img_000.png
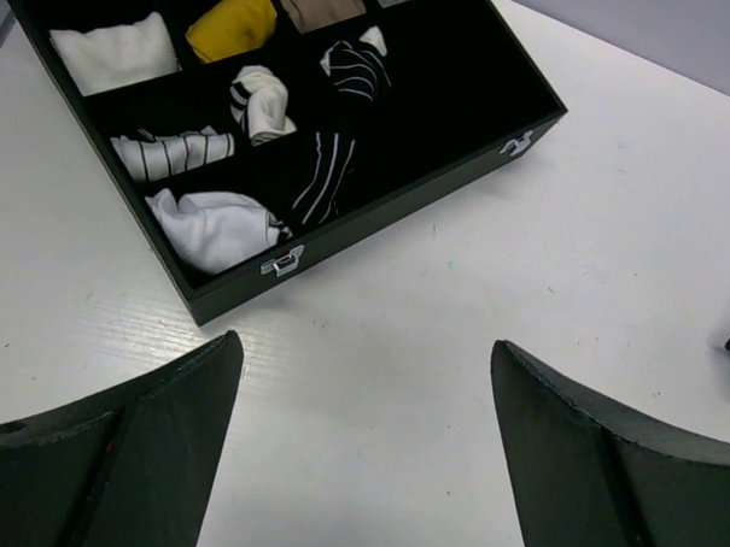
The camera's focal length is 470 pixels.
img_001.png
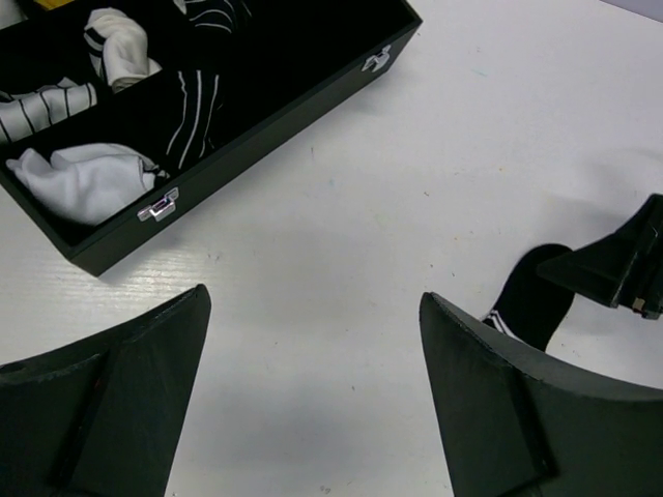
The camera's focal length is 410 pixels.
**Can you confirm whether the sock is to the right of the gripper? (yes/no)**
Yes.

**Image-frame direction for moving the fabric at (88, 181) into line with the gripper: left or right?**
Right.

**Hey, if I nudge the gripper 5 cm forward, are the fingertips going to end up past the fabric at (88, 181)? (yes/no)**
No.

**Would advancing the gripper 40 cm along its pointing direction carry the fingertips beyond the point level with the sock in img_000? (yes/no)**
Yes.

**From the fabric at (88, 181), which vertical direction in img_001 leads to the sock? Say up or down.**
Down.

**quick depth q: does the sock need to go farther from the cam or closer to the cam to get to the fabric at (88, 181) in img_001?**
Closer.

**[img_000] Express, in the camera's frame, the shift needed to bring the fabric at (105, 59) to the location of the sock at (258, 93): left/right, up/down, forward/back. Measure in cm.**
Right 10.1 cm / down 1.2 cm / forward 3.2 cm.

